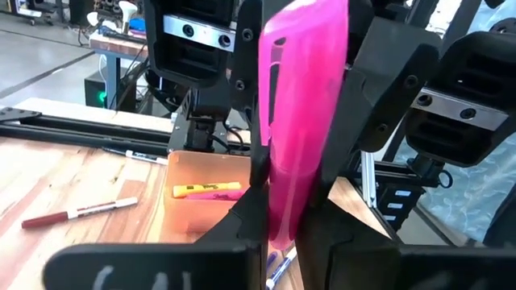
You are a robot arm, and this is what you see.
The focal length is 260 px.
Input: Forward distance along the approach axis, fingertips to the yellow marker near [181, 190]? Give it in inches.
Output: Estimated 11.1in.
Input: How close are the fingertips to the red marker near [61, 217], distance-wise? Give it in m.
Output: 0.373m away.
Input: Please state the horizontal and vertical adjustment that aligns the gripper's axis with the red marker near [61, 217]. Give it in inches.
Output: The in-plane displacement from the gripper axis to the red marker near [61, 217] amounts to 10.9in to the left and 6.0in down.
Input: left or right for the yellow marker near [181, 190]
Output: Easy: left.
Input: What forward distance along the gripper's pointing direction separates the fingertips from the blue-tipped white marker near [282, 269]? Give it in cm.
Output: The blue-tipped white marker near [282, 269]: 18.3cm.
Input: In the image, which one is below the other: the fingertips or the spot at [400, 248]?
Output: The spot at [400, 248] appears below the fingertips in the image.
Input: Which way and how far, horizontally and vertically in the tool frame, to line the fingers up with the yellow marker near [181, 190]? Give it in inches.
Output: The gripper should go 5.5in to the left and 6.2in down.
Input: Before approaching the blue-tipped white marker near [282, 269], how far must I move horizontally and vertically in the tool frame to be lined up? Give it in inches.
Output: Move 0.8in to the right and 8.8in down.
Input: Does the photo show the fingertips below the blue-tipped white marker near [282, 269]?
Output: No.
